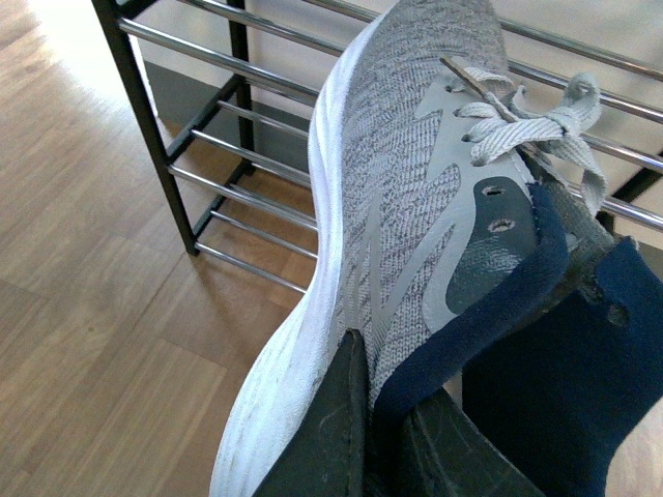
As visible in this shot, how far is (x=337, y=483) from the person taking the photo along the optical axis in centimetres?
5.6

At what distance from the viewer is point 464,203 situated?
0.313ft

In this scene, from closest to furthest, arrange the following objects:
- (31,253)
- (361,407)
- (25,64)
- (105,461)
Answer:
(361,407) < (105,461) < (31,253) < (25,64)

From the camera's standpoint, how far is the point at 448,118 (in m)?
0.121

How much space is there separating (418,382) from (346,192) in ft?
0.243

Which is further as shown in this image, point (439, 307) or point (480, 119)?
point (480, 119)

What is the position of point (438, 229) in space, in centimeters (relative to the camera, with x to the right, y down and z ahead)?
(2.4, -0.6, 9.3)

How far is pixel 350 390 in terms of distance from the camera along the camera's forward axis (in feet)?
0.233

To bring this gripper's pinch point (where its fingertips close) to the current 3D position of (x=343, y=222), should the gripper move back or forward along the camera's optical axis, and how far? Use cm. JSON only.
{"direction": "forward", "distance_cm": 2.6}

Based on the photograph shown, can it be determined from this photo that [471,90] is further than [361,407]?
Yes

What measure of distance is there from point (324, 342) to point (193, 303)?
1.906 ft

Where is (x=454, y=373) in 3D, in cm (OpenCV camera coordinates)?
(2.1, 2.1, 7.2)

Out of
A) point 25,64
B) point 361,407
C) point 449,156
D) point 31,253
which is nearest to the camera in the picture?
point 361,407

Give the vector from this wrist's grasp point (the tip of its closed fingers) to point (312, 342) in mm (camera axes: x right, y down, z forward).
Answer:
(-14, 4, 16)

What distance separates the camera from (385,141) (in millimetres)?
127

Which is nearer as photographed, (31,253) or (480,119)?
(480,119)

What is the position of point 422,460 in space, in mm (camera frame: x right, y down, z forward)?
(14, 30, 61)

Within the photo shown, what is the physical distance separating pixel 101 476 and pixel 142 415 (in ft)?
0.275

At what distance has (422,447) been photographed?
0.062 meters

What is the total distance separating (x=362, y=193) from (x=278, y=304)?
550 mm

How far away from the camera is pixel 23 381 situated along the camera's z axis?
1.884 feet

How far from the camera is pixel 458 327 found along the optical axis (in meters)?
0.072

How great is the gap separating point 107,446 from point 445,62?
623mm

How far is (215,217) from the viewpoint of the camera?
0.706 metres

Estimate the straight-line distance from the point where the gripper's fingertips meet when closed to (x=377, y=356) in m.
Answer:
0.024

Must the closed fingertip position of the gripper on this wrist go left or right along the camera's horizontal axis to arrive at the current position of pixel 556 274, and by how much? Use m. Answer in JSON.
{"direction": "right", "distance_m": 0.030}
